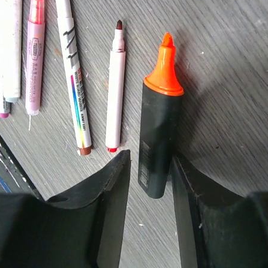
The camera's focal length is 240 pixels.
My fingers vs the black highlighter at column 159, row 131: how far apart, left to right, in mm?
right: 5 mm
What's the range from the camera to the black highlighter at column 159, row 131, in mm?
128 mm
